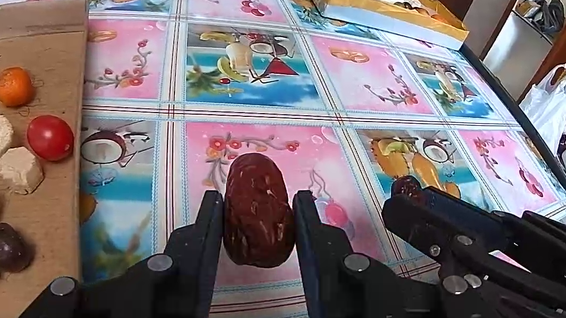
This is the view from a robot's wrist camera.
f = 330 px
> What width must the gripper clear to close on the big date at (258, 210)? (in meters) Tell me briefly.
It measures about 0.023 metres.
> Estimate how far from the lens the cardboard tray at (10, 33) is. (in meters) Tell me briefly.
0.260 metres, roughly.
> i need the depth for the big date at (258, 210)
(in meters) Tell me briefly.
Close to 0.104 metres.
> The cardboard tray at (10, 33) from the big date at (258, 210), distance? (in meters) Tell me briefly.
It's about 0.321 metres.
